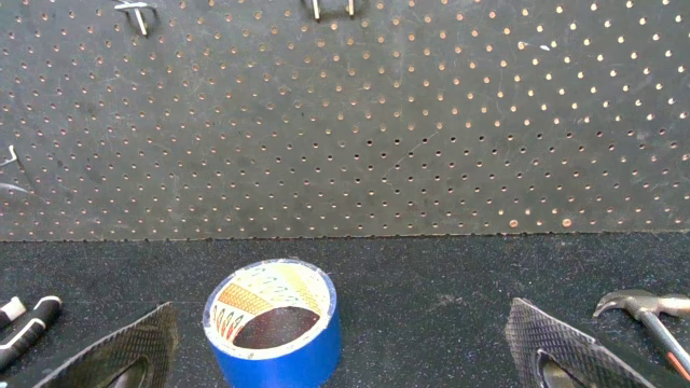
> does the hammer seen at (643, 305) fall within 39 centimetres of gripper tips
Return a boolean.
True
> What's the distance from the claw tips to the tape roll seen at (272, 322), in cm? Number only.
21
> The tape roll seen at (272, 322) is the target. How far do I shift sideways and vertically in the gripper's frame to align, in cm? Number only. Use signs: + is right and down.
-6, 15
